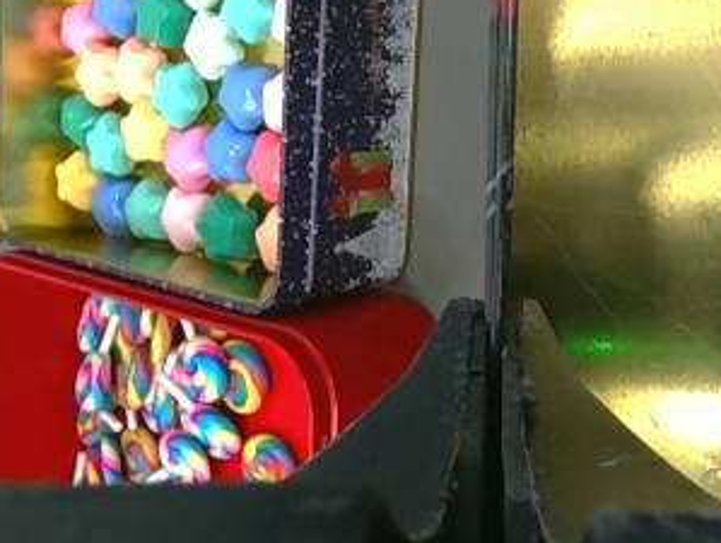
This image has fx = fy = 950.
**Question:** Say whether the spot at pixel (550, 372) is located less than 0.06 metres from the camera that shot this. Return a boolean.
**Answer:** false

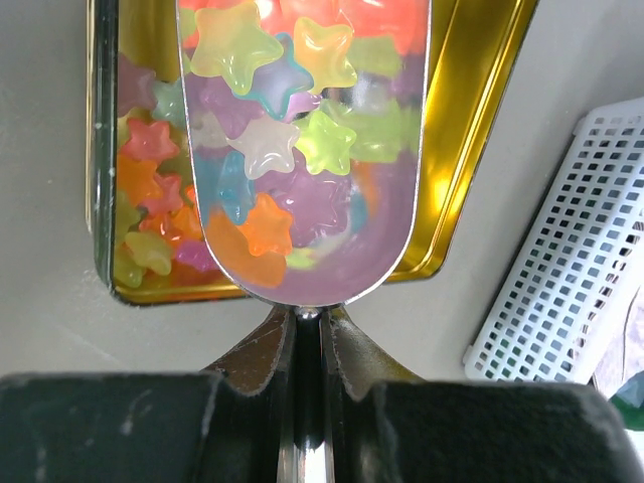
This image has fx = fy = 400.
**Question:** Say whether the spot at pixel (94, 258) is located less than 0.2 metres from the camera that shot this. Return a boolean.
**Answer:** true

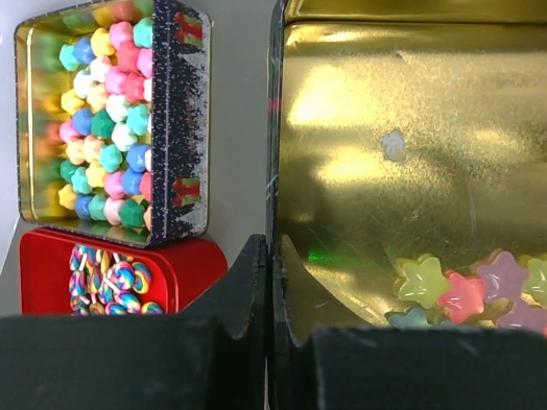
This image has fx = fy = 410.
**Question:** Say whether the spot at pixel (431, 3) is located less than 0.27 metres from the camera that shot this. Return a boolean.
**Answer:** true

